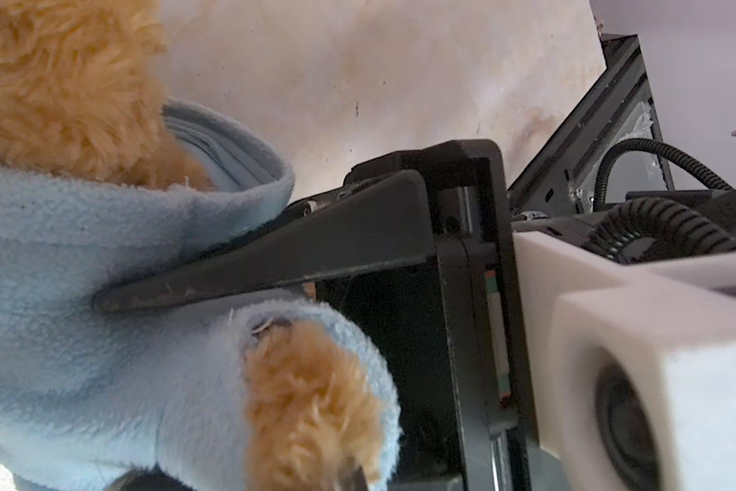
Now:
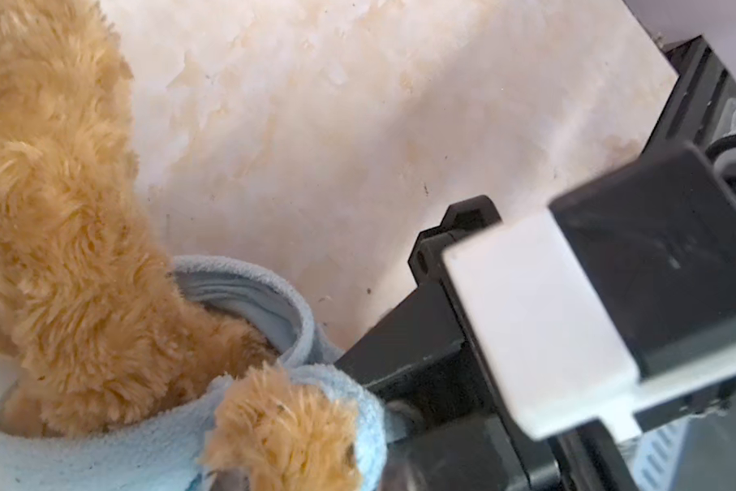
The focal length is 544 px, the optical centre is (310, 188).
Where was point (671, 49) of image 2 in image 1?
[607, 39]
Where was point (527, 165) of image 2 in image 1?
[456, 113]
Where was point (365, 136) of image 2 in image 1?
[310, 36]
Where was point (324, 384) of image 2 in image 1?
moved
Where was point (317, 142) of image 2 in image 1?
[259, 27]
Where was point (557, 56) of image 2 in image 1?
[512, 12]
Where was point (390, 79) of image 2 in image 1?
out of view
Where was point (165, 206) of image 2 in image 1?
hidden
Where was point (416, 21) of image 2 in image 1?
out of view
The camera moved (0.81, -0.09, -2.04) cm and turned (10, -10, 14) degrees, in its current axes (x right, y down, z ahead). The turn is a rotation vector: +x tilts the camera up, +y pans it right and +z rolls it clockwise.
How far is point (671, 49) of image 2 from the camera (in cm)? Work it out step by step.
In image 1: (607, 39)
Lens distortion: small, but non-square pixels can throw off triangulation
Depth ~ 60.0 cm
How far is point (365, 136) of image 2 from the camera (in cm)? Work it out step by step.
In image 1: (310, 36)
Lens distortion: small, but non-square pixels can throw off triangulation
Depth ~ 35.5 cm
